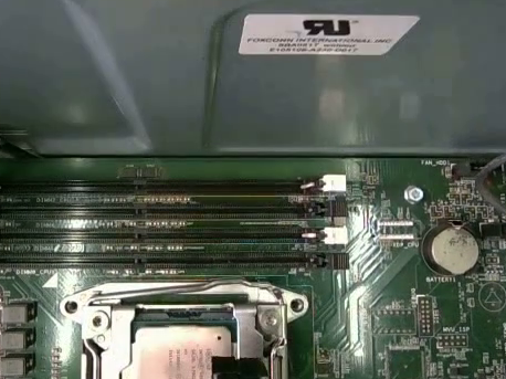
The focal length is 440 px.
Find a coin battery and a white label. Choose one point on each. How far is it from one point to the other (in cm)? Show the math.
Coin battery: pixel (455, 248), depth ~ 18.1 cm
White label: pixel (328, 33), depth ~ 7.9 cm
Gap across the image ~ 9.8 cm
Depth gap = 18.1 - 7.9 = 10.2 cm
Total distance = sqrt(gap across the image**2 + depth gap**2) = sqrt(9.8**2 + 10.2**2) = 14.1 cm
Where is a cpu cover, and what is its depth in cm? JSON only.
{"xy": [112, 372], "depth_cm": 17.3}
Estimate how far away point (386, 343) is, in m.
0.183
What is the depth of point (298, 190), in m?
0.185
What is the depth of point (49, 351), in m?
0.180
